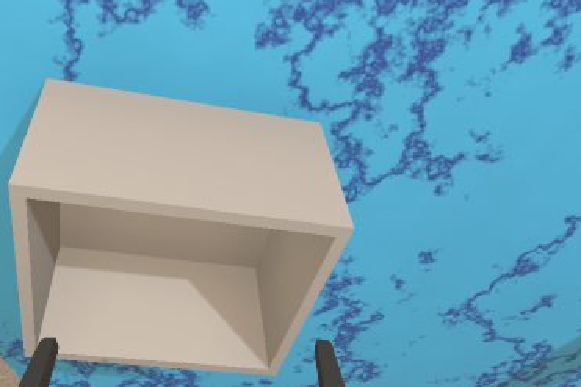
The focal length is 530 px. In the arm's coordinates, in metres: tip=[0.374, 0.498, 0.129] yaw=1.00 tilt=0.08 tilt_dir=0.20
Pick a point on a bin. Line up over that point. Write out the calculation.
Bin: pixel (171, 262)
Where the gripper would land: (184, 84)
Gap right in the picture ≈ -0.015 m
Gap up in the picture ≈ -0.115 m
Picture right, in the arm's axes = (cos(yaw), sin(yaw)) = (cos(1.00), sin(1.00)) = (0.540, 0.841)
Picture up, in the arm's axes = (-sin(yaw), cos(yaw)) = (-0.841, 0.540)
Move = gap right * picture right + gap up * picture up = -0.015 * (0.540, 0.841) + (-0.115) * (-0.841, 0.540) = (0.089, -0.075) m
Target = tip + move = (0.374, 0.498) + (0.089, -0.075) = (0.463, 0.423) m
Distance to move = sqrt(0.089^2 + (-0.075)^2) = 0.116 m
Lined up to begin with (within 0.02 m)? 0.116 >= 0.02, so no
